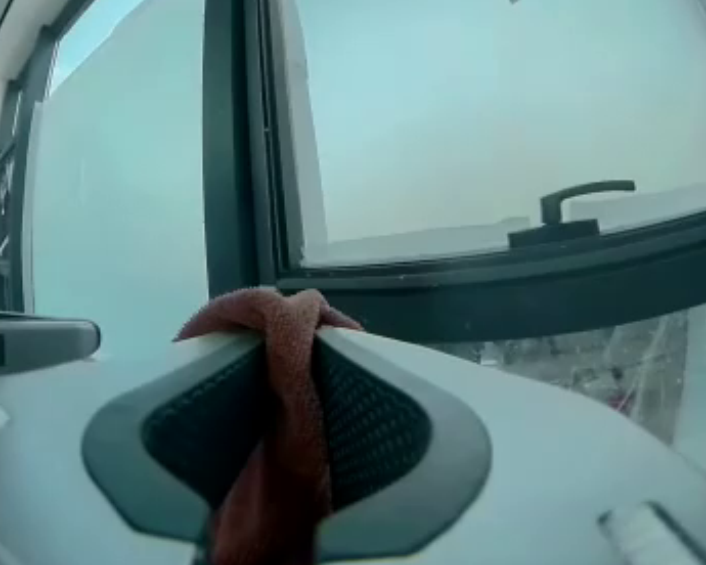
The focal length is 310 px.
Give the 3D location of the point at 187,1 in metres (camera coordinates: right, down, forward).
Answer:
(-0.468, -0.793, 0.565)

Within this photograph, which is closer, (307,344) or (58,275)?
(307,344)

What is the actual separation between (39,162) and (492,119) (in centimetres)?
200.7

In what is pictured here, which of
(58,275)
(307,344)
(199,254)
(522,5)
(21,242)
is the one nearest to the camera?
(307,344)

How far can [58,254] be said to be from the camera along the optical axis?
0.984m

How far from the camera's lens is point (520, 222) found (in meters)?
0.417

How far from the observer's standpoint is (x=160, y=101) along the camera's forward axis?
64.1 cm

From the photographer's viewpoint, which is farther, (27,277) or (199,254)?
(27,277)

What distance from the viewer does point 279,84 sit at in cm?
46.9

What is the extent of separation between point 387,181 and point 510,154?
0.614 feet

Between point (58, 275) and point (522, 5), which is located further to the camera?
point (58, 275)

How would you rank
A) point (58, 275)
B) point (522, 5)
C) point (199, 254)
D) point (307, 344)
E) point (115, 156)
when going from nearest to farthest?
point (307, 344) < point (522, 5) < point (199, 254) < point (115, 156) < point (58, 275)

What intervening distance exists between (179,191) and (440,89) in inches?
24.14

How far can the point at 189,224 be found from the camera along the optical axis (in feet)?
2.109

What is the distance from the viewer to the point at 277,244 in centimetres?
48.4

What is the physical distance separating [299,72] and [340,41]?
0.099 m

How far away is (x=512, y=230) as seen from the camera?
423mm

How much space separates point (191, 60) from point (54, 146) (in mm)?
1086

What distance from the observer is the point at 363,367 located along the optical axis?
8.8cm

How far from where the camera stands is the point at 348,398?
9.5cm

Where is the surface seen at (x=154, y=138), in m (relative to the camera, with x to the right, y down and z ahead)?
(-0.535, -0.364, 0.663)

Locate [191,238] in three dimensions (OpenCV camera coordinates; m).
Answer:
(-0.366, -0.085, 0.647)

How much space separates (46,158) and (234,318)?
1.841 metres
